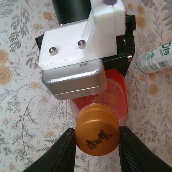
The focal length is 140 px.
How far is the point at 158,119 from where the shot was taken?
16.45 inches

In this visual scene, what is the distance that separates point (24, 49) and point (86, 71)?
0.916 ft

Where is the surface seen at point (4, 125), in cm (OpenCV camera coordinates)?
(-16.9, 8.0, 29.5)

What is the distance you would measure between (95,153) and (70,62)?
2.49 inches

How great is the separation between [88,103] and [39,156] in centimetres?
26.5

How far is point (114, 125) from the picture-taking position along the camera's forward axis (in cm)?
8.7

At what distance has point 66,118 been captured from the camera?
33.5 cm

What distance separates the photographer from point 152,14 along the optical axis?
0.44 metres

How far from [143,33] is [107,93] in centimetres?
38.7

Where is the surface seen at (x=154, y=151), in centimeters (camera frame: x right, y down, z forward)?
(20.6, 19.7, 40.4)

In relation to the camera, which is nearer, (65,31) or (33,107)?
(65,31)

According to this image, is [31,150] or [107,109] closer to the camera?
[107,109]

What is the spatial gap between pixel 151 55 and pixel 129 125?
0.20m

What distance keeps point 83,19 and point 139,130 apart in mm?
363

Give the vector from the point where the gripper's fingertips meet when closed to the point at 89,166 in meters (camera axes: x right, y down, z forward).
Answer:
(0.000, 0.165, 0.246)

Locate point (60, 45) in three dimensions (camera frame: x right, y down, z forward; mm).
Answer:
(-18, -28, 98)

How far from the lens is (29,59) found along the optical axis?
12.61 inches

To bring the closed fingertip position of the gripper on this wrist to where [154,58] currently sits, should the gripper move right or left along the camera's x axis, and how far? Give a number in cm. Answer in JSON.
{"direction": "right", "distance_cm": 16.6}

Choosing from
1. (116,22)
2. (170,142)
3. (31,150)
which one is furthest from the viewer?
(170,142)

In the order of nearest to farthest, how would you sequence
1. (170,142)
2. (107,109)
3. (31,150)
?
(107,109), (31,150), (170,142)

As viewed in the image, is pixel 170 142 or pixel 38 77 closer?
pixel 38 77

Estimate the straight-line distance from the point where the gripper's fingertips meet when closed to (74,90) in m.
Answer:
0.03

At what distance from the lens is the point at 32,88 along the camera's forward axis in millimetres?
318

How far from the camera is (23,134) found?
304 mm

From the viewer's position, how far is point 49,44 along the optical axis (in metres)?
0.10

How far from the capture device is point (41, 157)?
0.06 meters

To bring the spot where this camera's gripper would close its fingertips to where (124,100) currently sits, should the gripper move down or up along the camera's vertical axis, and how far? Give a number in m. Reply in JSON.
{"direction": "up", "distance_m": 0.019}
